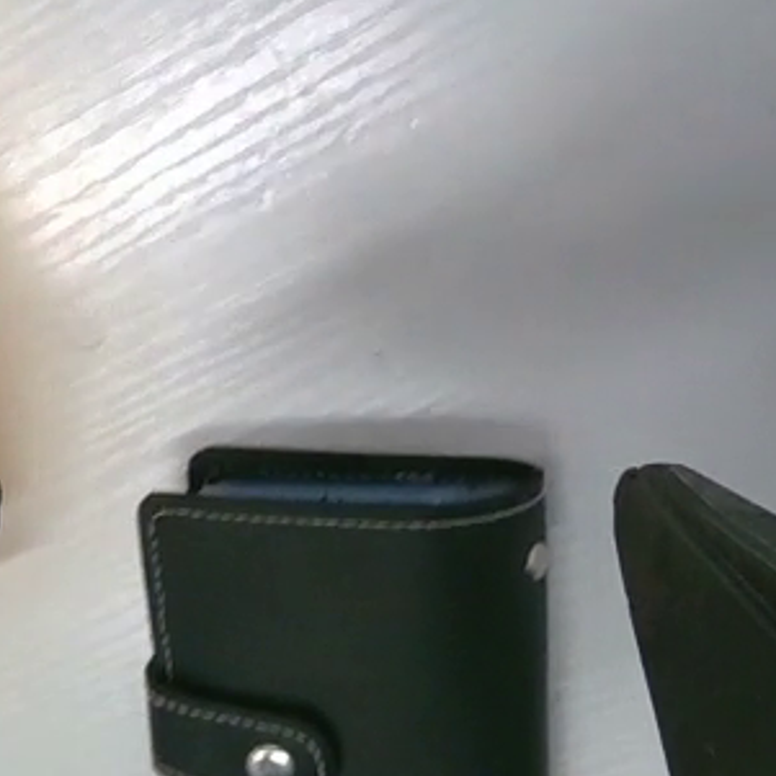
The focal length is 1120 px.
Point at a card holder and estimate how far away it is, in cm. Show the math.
Location: (346, 565)
Edge pixels: (149, 708), (544, 704)
Span in the image = sqrt((544 - 149)^2 + (708 - 704)^2) = 395 px
Actual span: about 7.8 cm
Depth = focal length * actual span / span in the image = 1120 * 7.8 / 395 = 22.1 cm
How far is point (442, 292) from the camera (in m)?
0.213
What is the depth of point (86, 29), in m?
0.212
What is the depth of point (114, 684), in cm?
24.5
